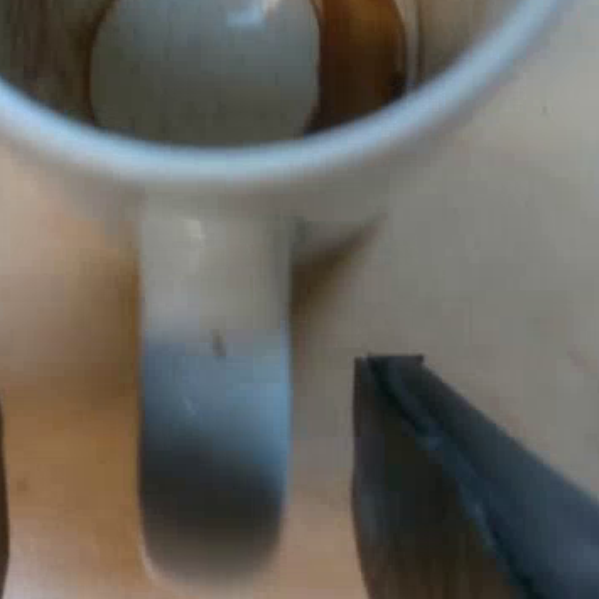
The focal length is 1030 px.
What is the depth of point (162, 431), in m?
0.109
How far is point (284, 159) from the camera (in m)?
0.099
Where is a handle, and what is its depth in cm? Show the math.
Position in the image: (215, 388)
Edge pixels: (140, 394), (289, 395)
Size in pixels = sqrt((289 - 140)^2 + (395 - 394)^2) = 149 px
Real size ≈ 1.6 cm
Distance from the camera = focal length * real size / size in pixels = 1030 * 1.6 / 149 = 11.1 cm
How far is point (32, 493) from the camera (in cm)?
18.7
